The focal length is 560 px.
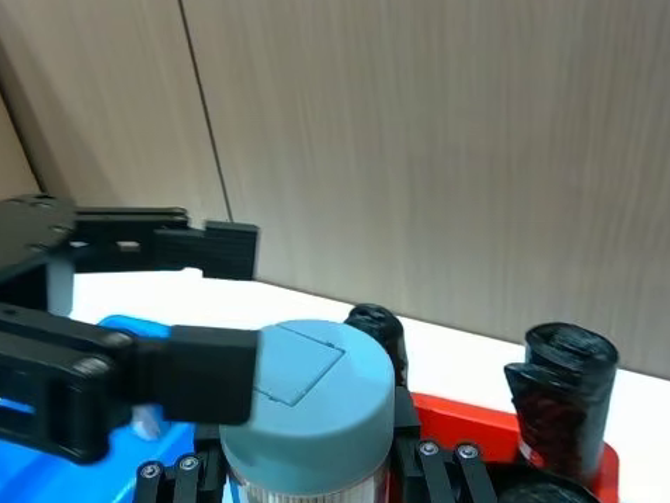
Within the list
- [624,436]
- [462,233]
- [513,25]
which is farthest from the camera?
[462,233]

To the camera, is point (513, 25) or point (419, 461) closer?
point (419, 461)

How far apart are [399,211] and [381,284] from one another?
0.10m

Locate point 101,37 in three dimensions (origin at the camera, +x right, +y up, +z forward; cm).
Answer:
(-27.4, 25.2, 62.5)

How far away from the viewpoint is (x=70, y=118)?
73.0 centimetres

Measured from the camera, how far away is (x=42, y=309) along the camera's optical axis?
0.13 m

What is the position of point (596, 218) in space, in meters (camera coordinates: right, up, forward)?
(0.208, 0.027, 0.458)

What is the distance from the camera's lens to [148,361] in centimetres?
10.4

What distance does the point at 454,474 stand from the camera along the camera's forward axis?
0.14 metres

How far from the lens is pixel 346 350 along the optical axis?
0.469ft

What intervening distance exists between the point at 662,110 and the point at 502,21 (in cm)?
12.7

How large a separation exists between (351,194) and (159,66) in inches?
10.39

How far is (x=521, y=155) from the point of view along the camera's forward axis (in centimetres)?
46.1

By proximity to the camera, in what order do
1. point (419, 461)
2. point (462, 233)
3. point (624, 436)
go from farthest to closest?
point (462, 233)
point (624, 436)
point (419, 461)

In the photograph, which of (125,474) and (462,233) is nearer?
(125,474)

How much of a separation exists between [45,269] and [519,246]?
0.44m

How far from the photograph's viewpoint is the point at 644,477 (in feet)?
1.39

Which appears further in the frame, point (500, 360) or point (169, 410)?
point (500, 360)

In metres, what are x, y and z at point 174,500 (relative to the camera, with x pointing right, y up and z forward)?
(-0.037, -0.058, 0.126)

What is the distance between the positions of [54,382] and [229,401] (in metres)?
0.04

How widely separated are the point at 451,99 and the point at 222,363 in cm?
39.7

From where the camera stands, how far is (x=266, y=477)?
0.13m

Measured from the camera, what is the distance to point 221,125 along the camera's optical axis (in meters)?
0.60
